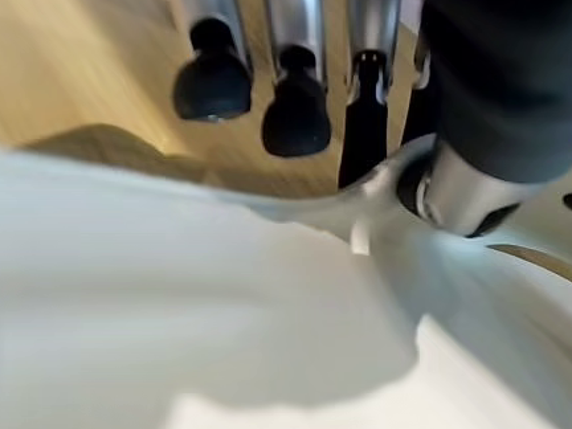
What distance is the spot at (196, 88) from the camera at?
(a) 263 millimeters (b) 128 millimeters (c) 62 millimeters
b
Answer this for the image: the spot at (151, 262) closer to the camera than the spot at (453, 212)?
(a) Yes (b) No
b
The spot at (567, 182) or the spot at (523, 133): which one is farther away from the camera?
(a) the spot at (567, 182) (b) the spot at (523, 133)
a
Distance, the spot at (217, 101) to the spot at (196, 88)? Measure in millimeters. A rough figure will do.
7 millimeters
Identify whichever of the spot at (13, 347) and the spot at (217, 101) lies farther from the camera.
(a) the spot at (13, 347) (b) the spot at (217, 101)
b
